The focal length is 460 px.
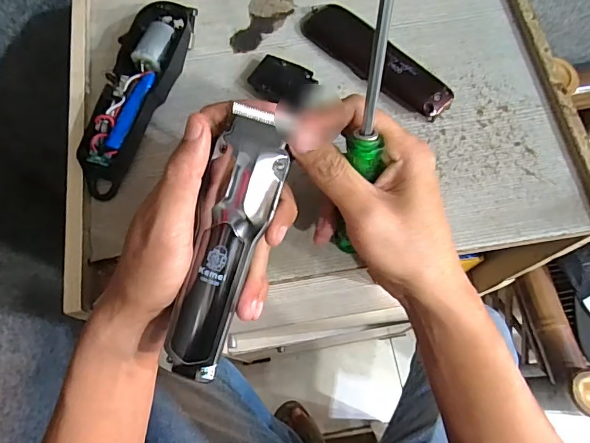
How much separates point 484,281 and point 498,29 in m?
0.295

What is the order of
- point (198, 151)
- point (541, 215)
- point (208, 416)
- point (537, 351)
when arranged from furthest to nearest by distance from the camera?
point (537, 351) → point (208, 416) → point (541, 215) → point (198, 151)

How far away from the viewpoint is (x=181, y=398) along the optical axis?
2.060ft

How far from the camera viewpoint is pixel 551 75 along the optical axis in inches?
14.50

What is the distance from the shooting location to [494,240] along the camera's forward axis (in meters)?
0.337

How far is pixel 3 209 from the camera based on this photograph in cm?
63.9

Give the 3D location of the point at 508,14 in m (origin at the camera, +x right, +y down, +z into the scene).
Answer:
(0.188, -0.182, 0.399)

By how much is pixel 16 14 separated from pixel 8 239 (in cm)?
32.0

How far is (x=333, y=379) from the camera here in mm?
1171

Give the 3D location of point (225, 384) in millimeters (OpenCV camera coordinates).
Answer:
(-101, 237, 684)

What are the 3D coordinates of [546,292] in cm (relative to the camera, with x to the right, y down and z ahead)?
(42.8, 11.9, 78.8)

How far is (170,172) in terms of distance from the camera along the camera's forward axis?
255 mm

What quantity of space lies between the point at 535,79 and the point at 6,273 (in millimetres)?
688

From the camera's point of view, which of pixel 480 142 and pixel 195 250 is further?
pixel 480 142

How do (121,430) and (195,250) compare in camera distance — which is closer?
(195,250)

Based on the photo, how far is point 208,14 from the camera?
414mm

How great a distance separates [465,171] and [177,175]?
8.72 inches

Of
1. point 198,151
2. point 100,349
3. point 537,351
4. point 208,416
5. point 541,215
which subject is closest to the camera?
point 198,151

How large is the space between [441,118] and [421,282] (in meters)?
0.159

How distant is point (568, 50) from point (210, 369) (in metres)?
0.713

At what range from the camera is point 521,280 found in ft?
2.651

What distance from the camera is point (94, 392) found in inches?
11.74

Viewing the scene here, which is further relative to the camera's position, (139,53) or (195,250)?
(139,53)
